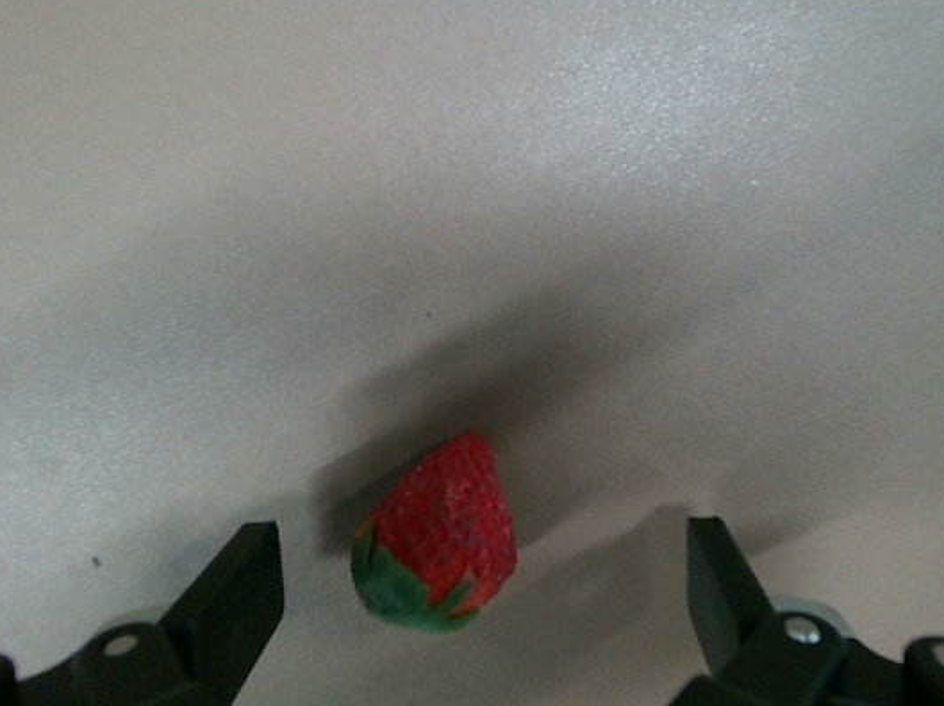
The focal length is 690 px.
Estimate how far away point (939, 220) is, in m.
0.145
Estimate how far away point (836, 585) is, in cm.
15.6
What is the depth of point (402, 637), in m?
0.161
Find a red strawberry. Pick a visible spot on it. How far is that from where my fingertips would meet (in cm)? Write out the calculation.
Where the fingertips would meet: pixel (485, 532), depth ≈ 16.4 cm
Red strawberry: pixel (432, 553), depth ≈ 13.1 cm
Forward = object depth − fingertip depth = 13.1 − 16.4 = -3.3 cm
Right of the fingertips ≈ -0.8 cm
Down from the fingertips ≈ -0.8 cm
Total distance = √(forward² + right² + down²) = √((-3.3)² + (-0.8)² + (-0.8)²) = 3.5 cm
